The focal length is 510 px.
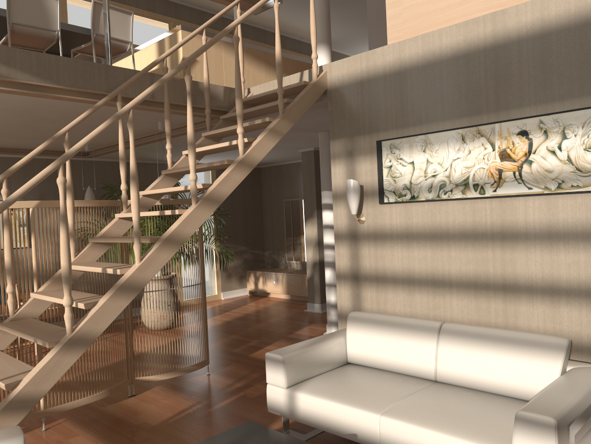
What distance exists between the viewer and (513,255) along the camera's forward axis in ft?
10.8

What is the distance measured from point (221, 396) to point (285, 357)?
1.23 meters

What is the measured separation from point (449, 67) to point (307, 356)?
218 cm

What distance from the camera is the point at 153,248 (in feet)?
10.2

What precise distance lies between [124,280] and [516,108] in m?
2.62

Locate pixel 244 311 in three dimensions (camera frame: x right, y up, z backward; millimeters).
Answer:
(-776, -1371, -7867)

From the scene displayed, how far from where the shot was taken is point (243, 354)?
541cm

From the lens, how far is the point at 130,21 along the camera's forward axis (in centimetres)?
499

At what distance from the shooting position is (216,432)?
11.4 ft

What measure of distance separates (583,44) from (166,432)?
3.60 m

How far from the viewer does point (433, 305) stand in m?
3.69

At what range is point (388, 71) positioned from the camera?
12.7 ft

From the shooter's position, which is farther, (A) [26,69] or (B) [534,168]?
(A) [26,69]

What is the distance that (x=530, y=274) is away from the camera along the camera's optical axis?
321 cm

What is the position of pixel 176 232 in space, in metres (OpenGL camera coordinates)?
(-0.75, -0.07, -3.20)

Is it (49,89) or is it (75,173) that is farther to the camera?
(75,173)

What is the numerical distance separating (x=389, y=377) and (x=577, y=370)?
1.07m

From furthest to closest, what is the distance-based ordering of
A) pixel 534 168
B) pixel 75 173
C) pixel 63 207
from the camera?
1. pixel 75 173
2. pixel 534 168
3. pixel 63 207

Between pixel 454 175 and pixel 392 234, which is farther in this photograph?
pixel 392 234

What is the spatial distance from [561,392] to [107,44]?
3.88 m

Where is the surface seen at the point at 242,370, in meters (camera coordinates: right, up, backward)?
(-0.51, -1.41, -4.87)

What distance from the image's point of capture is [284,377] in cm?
320

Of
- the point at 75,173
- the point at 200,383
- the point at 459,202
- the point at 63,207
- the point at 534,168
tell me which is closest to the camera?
the point at 63,207
